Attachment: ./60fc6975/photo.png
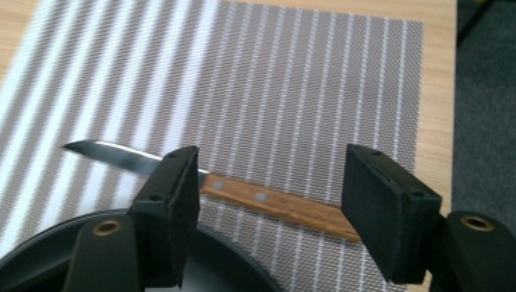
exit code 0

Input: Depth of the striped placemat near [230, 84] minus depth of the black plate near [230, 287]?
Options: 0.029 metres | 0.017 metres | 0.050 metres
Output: 0.050 metres
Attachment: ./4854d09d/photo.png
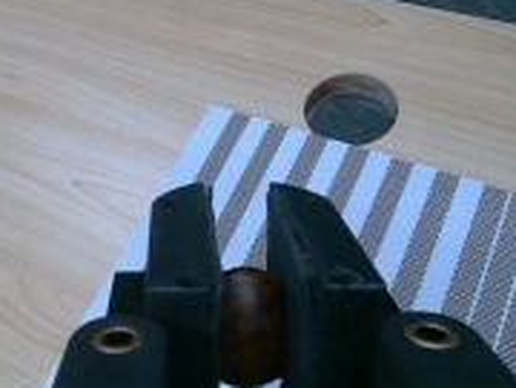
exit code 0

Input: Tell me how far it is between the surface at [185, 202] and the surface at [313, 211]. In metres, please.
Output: 0.020 metres.
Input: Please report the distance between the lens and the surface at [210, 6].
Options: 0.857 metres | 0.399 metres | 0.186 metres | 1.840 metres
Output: 0.399 metres
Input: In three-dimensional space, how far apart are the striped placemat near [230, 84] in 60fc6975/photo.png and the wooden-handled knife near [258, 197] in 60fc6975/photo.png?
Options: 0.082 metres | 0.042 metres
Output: 0.082 metres
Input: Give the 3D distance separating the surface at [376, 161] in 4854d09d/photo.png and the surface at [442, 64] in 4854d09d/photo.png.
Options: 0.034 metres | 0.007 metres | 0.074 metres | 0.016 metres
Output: 0.074 metres
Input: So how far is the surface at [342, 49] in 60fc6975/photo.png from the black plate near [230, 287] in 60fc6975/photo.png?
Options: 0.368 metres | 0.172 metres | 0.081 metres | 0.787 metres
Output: 0.172 metres
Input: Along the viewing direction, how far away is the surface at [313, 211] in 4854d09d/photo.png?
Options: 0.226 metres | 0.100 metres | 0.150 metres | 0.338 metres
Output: 0.100 metres
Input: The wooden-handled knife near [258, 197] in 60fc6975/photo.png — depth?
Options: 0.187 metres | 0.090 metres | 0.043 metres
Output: 0.187 metres
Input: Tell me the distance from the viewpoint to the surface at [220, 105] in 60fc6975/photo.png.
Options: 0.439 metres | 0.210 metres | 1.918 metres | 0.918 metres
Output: 0.210 metres
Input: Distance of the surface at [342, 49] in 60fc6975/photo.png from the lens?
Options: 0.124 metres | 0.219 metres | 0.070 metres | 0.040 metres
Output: 0.219 metres
